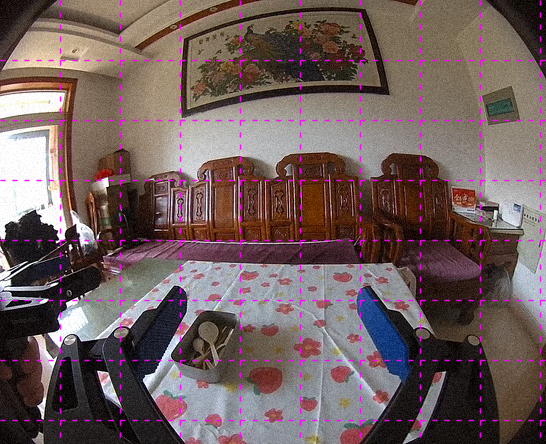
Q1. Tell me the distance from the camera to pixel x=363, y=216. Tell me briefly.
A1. Roughly 4.1 feet.

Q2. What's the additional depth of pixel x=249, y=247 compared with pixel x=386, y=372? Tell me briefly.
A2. Around 3.8 feet deeper.

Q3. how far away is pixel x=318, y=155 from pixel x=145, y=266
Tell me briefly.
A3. Roughly 4.5 feet.

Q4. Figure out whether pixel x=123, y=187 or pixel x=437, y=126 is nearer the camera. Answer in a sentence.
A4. Pixel x=437, y=126 is nearer.

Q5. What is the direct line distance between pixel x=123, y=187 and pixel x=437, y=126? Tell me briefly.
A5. approx 9.9 feet

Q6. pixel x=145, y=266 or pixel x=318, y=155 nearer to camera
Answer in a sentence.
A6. Pixel x=145, y=266 is closer to the camera.

